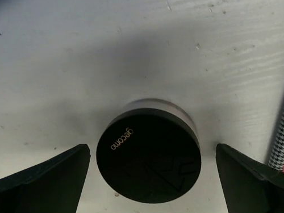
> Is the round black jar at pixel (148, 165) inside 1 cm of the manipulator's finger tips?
no
